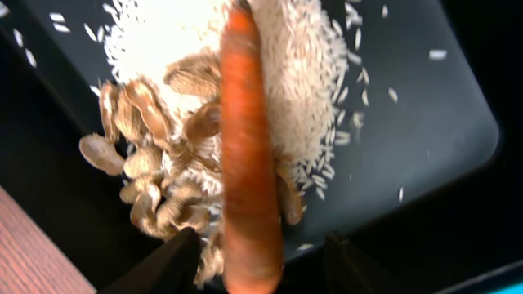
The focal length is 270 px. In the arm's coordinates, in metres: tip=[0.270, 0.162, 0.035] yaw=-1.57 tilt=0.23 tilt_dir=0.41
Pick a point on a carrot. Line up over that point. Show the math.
Carrot: pixel (253, 246)
Spot straight below the gripper: (261, 231)
Error right in the image ~ -0.003 m
Error up in the image ~ -0.006 m
Image right, in the arm's axes = (cos(yaw), sin(yaw)) = (cos(-1.57), sin(-1.57)) = (0.001, -1.000)
Image up, in the arm's axes = (-sin(yaw), cos(yaw)) = (1.000, 0.001)
Move = error right * image right + error up * image up = -0.003 * (0.001, -1.000) + (-0.006) * (1.000, 0.001) = (-0.006, 0.003) m
Goal = tip + move = (0.270, 0.162) + (-0.006, 0.003) = (0.264, 0.165) m
Distance to move = sqrt((-0.006)**2 + 0.003**2) = 0.007 m
Lined up before moving (within 0.02 m)? 0.007 < 0.02, so yes
